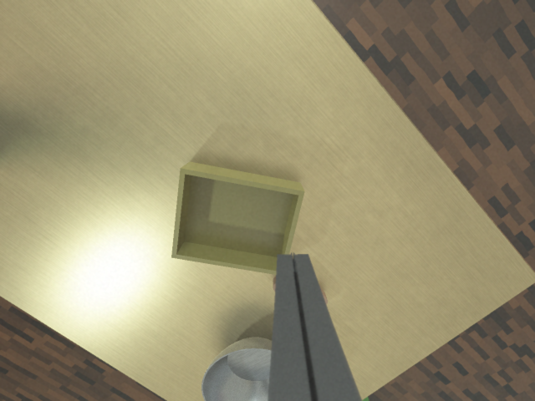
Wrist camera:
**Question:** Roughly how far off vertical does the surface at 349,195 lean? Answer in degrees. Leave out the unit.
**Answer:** 90

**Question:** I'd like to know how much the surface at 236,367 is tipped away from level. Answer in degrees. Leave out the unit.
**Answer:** 0

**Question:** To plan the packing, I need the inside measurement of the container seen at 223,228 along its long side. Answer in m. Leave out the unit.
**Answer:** 0.125

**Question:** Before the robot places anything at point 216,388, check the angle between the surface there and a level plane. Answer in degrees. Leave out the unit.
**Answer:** 59

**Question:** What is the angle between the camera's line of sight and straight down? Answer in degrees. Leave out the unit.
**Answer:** 18

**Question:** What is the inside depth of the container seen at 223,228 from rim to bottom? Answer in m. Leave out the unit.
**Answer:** 0.033

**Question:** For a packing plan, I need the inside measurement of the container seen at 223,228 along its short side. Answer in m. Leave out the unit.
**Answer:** 0.098

